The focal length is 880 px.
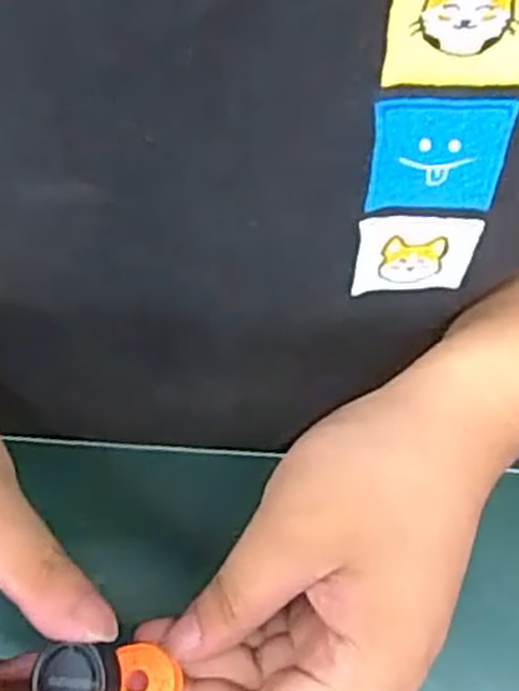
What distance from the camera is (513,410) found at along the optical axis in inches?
10.53

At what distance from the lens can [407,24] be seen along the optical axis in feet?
0.676

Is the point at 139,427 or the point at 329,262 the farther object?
the point at 139,427

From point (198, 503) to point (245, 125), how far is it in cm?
19.5

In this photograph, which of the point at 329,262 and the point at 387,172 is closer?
the point at 387,172

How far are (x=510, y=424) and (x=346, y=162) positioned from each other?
9.6 centimetres

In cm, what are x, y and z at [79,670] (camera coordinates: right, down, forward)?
(-5.0, 9.0, 23.8)

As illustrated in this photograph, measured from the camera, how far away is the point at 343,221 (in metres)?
0.258

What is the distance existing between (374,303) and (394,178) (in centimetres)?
6.1

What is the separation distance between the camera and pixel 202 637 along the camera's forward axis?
261 millimetres

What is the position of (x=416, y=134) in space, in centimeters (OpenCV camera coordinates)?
(4.1, -5.4, 23.0)

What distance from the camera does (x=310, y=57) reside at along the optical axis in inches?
8.44

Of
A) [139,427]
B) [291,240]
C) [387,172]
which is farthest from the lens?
[139,427]

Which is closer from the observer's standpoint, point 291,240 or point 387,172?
point 387,172

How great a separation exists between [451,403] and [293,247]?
0.067 meters

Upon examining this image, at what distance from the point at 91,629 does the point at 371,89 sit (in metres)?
0.160

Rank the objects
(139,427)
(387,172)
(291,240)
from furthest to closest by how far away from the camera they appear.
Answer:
(139,427) → (291,240) → (387,172)

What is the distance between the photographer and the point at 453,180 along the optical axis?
9.50 inches

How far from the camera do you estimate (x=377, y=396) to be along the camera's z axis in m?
0.269

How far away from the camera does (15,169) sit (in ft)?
0.817

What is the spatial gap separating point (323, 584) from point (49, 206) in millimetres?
136

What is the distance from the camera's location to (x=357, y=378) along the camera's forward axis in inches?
13.05

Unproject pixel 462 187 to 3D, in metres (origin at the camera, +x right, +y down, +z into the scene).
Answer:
(0.056, -0.043, 0.244)
